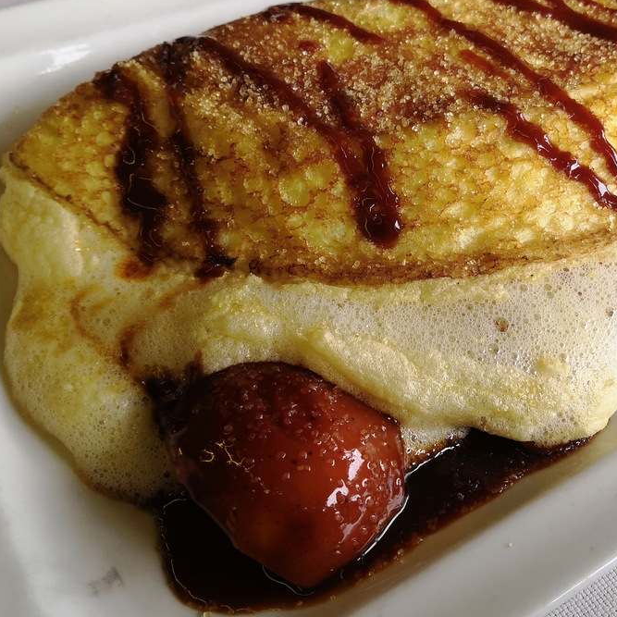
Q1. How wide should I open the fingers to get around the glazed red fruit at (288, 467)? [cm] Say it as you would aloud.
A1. Five centimetres

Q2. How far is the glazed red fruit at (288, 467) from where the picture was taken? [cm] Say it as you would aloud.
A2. Twenty centimetres

